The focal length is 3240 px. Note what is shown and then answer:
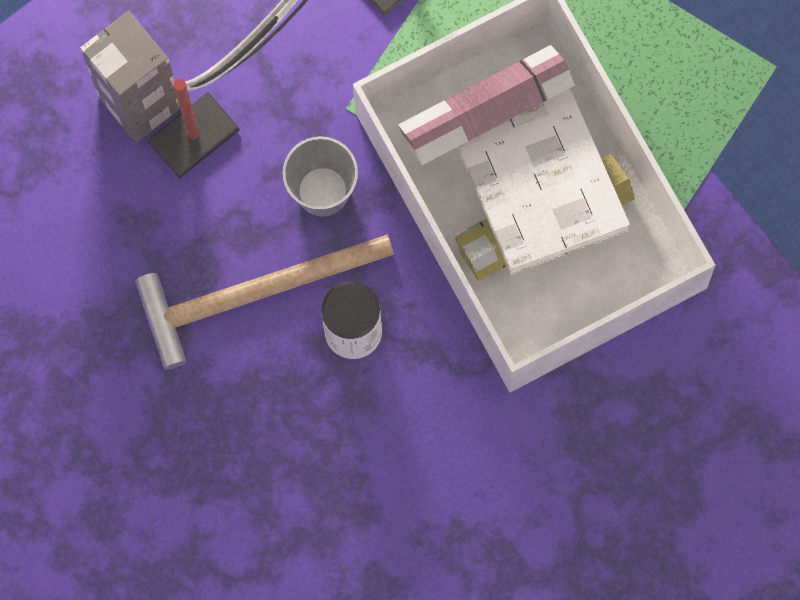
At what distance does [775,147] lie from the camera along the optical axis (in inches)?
181.57

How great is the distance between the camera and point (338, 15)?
12.597 ft

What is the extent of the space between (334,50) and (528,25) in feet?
0.757

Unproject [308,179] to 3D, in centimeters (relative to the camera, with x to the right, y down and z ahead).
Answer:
(-10.7, -14.1, 379.2)

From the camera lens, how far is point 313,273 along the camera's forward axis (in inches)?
147.54

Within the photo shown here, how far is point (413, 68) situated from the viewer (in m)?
3.737

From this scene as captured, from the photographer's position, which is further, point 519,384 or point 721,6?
point 721,6

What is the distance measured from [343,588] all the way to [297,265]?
377 millimetres

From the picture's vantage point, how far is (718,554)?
3.695 m

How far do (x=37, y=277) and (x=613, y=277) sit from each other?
26.37 inches

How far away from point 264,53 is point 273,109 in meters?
0.070

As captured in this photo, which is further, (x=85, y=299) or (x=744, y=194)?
(x=744, y=194)

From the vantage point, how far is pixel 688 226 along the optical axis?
3.654 metres

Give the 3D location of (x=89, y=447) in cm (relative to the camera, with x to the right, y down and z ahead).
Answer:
(-35.7, 17.0, 373.1)

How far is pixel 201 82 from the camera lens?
363.7cm

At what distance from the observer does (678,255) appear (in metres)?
3.767
